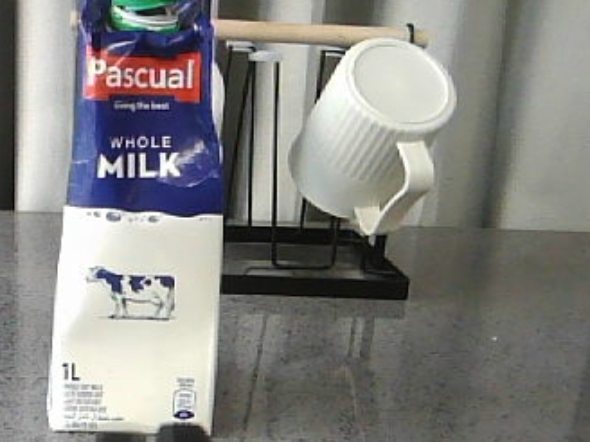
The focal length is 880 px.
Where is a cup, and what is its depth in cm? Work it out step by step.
Position in the image: (358, 155)
Opposite edges: (333, 214), (425, 53)
Size in pixels = sqrt((425 - 333)**2 + (214 - 53)**2) = 185 px
True size ~ 11.7 cm
Distance from the camera = focal length * true size / size in pixels = 880 * 11.7 / 185 = 55.7 cm
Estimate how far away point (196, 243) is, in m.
0.368
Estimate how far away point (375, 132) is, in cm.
53.1
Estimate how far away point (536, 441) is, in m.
0.424
